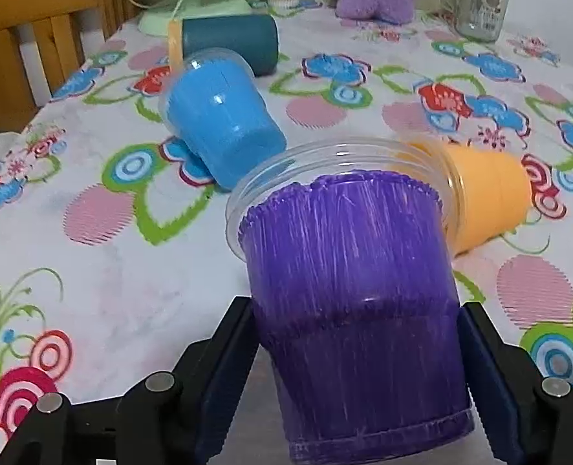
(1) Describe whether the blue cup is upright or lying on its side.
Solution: Lying on its side
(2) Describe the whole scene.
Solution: A black gripper holds a purple cup with a clear rim above a table with a white cloth covered in colorful flowers and butterflies. Blue, dark teal and yellow-orange cups lie on their sides on the table, with a few more objects at the far edge. Part of a wooden piece of furniture with slats shows at the top left.
(3) What's the camera's distance to pixel (504, 260)?
Solution: It's 22.4 centimeters away.
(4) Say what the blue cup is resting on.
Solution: The blue cup is resting on a table covered with a flower-patterned cloth.
(5) Which has the larger distance to the camera, pixel (40, 33) or the flowered desk at (46, 268)?
Solution: Pixel (40, 33), by depth.
(6) Quick one: depth of the purple cup at (350, 320)?
Solution: 9.0 centimeters, roughly.
(7) distance from camera to pixel (109, 79)?
Solution: 40.0 centimeters from the camera.
